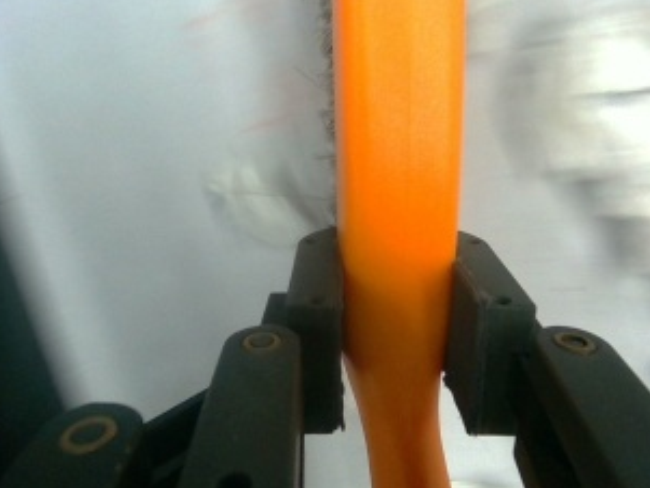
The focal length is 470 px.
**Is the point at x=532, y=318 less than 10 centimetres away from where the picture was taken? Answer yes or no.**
Yes

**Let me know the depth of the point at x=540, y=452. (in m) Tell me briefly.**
The distance between the lens and the point at x=540, y=452 is 0.068 metres.

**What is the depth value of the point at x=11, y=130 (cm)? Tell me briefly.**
The depth of the point at x=11, y=130 is 16.7 centimetres.

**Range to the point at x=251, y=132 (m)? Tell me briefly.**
The point at x=251, y=132 sits 0.165 metres from the camera.

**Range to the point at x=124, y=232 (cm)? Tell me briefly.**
From the lens, the point at x=124, y=232 is about 16.7 centimetres away.

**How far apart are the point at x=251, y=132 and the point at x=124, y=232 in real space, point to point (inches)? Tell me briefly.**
The distance from the point at x=251, y=132 to the point at x=124, y=232 is 2.2 inches.

